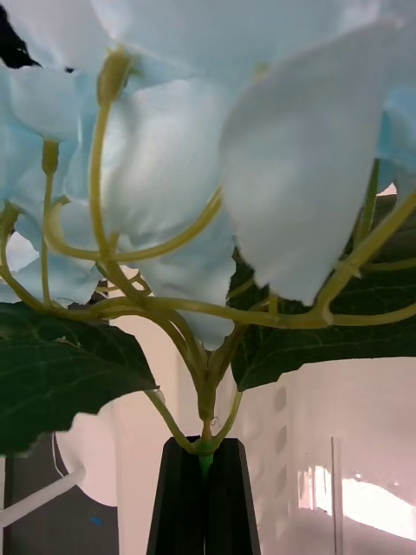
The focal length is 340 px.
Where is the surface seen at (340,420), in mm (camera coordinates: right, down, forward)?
(84, 89, 212)

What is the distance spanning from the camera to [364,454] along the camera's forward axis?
0.20 m

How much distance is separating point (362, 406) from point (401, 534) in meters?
0.07

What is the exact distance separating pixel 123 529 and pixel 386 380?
28.1 centimetres

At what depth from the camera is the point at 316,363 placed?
21.7 centimetres

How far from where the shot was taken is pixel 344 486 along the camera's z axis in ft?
0.69

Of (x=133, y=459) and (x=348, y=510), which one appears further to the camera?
(x=133, y=459)

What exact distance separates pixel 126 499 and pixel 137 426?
73 mm

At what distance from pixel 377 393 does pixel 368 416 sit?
1.6 centimetres

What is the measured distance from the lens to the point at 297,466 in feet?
0.73

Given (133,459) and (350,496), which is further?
(133,459)

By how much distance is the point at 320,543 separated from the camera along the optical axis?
21.3 cm

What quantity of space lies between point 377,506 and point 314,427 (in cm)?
5.5

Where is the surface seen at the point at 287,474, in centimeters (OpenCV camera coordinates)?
(5.4, 13.1, 22.4)

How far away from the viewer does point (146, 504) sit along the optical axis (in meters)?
0.31

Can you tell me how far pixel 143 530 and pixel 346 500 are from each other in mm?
197

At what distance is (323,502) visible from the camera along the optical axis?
8.48 inches

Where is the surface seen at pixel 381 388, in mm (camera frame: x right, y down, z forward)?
(104, 66, 200)

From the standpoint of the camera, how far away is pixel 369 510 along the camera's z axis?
0.20 metres

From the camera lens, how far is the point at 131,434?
0.32 meters
